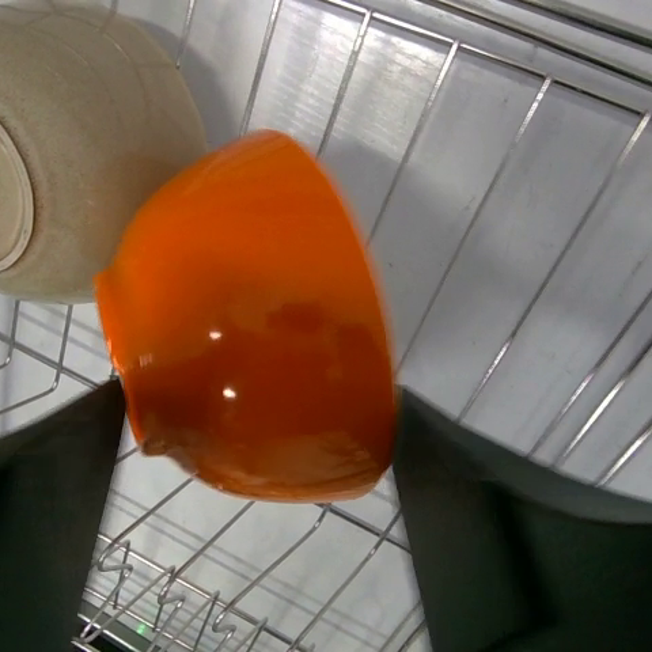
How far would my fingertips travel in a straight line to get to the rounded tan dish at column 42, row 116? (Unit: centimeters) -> Approximately 10.0 cm
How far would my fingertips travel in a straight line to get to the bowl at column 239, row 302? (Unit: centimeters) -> Approximately 3.5 cm
